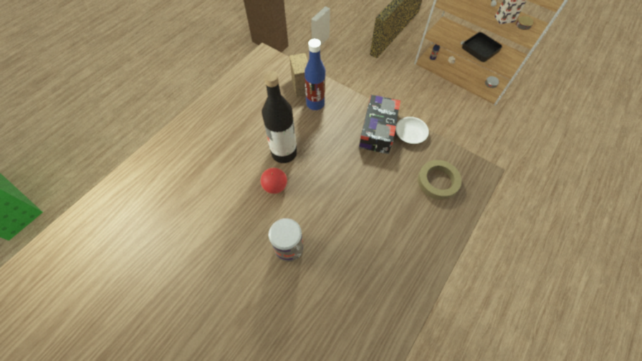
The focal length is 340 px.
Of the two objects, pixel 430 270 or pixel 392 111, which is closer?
pixel 430 270

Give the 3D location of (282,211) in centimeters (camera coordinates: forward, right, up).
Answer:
(89.9, -10.3, -8.4)

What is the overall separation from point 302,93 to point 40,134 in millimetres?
2045

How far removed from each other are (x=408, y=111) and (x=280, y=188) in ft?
5.272

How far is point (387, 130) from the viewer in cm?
95.0

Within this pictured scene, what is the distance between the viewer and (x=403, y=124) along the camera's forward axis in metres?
1.028

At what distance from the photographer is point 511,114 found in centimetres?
224.1

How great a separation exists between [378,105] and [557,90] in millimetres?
2042

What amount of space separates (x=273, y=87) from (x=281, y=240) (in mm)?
337

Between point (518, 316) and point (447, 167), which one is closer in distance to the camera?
point (447, 167)

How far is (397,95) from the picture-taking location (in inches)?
91.19

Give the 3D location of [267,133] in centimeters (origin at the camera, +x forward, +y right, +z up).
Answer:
(86.7, -13.8, 12.1)

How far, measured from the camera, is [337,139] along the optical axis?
1011 mm

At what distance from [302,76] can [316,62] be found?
0.113 meters

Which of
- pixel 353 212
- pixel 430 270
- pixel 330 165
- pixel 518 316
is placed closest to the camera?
pixel 430 270

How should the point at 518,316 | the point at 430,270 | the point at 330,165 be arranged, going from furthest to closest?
the point at 518,316
the point at 330,165
the point at 430,270

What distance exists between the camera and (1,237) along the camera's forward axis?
1.771 meters

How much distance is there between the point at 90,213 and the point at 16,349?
33.0 centimetres

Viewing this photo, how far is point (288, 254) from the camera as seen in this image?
0.778 metres

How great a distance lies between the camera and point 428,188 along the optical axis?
2.972 feet

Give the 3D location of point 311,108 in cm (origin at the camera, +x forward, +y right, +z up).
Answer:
(106.1, -3.1, 22.8)

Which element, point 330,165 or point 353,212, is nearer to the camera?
point 353,212

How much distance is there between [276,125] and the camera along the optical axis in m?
0.815
